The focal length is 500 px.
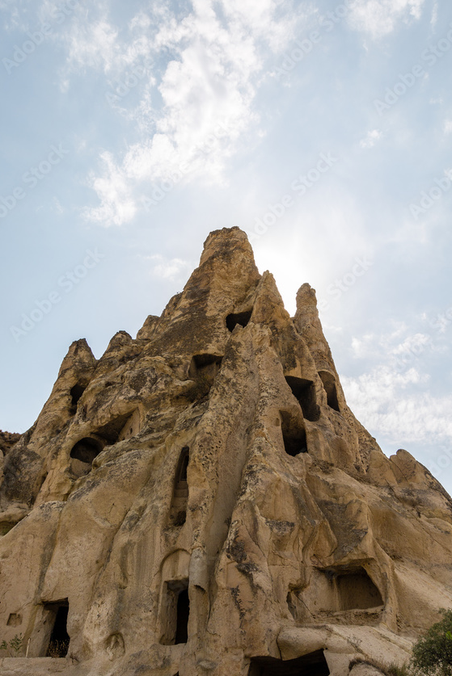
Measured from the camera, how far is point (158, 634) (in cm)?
1083

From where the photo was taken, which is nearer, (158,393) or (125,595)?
(125,595)

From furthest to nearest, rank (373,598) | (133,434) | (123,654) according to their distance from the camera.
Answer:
(133,434)
(373,598)
(123,654)

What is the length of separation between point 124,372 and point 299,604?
1153 cm

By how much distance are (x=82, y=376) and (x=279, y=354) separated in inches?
391

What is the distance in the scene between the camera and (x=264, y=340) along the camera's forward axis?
16.4 m

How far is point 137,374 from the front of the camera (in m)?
19.3

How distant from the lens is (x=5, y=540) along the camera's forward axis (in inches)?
539

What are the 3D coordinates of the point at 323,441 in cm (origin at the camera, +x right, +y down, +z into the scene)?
(304, 325, 1564)

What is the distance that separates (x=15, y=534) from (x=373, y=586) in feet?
31.6

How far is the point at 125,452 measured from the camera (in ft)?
50.4

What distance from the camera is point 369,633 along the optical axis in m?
10.3

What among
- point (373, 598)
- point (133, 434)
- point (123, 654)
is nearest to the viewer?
point (123, 654)

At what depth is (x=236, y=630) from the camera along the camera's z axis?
969 centimetres

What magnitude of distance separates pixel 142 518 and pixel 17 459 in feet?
31.6

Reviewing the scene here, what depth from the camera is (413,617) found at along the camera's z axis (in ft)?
39.9

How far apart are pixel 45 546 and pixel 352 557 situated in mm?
8053

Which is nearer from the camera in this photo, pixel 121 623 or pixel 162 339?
pixel 121 623

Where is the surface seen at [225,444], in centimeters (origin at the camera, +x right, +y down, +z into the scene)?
(-2, 284, 1331)

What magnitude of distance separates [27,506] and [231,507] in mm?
10005

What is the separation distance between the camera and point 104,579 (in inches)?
474

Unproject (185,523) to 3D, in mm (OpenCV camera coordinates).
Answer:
(-964, 4448, 11984)

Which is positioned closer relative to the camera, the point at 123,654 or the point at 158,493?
the point at 123,654
